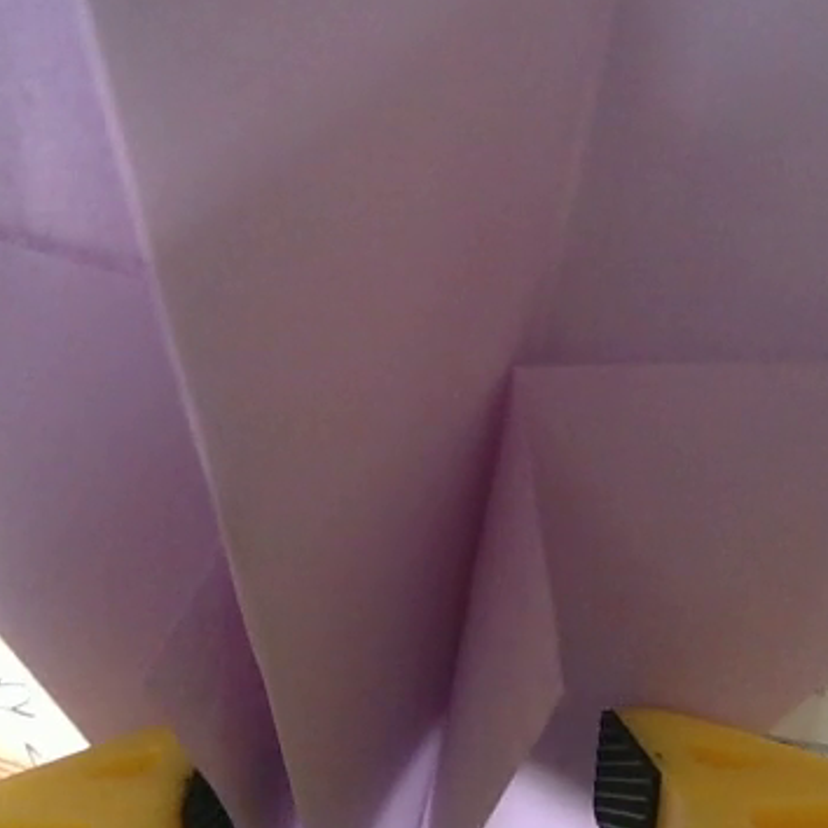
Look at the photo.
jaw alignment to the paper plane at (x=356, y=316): Left 1 cm; up 5 cm
